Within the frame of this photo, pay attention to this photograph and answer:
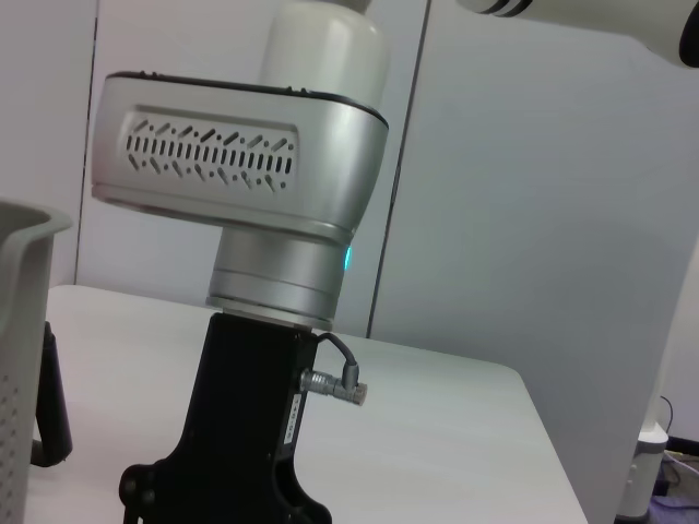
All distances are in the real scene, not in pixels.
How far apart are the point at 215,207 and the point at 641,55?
686 mm

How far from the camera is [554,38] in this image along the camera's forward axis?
775 millimetres

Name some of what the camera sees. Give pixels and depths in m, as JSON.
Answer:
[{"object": "white table", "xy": [437, 438], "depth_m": 0.585}]

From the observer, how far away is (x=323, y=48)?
0.27 metres

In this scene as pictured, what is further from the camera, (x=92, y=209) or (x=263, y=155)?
(x=92, y=209)

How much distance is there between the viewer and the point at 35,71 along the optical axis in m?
0.78

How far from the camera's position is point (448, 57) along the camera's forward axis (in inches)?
30.99

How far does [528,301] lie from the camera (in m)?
0.83

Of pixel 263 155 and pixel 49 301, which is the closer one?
pixel 263 155

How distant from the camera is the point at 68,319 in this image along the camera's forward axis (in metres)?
0.72

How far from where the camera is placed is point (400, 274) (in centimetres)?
84.0

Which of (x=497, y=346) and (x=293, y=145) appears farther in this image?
(x=497, y=346)

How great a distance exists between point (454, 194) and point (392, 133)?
107 mm

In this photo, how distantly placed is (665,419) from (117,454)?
2.12 meters

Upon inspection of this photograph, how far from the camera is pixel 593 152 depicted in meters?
0.79

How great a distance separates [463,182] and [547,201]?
0.339ft

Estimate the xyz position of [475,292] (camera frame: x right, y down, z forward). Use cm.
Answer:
(16.7, 3.2, 83.7)

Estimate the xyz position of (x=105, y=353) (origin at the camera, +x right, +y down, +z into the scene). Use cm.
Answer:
(-23.0, 8.4, 64.9)
